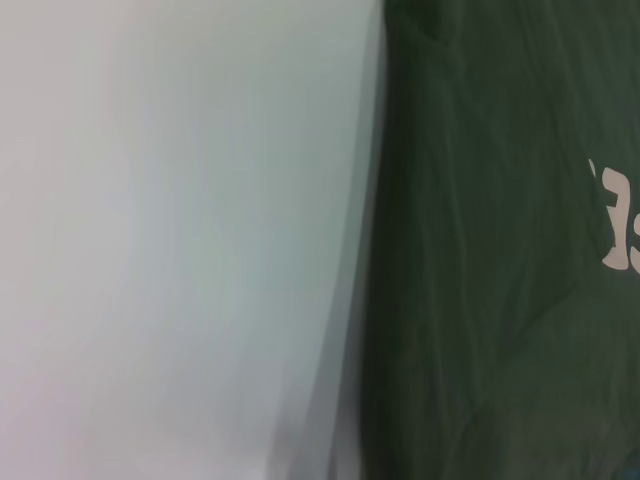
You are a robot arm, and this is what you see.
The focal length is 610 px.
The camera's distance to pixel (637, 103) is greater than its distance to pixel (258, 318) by 17.0cm.
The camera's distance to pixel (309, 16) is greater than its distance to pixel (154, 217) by 3.4cm.
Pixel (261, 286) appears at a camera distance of 18.1cm.
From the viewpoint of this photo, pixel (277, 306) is 18.5cm away.
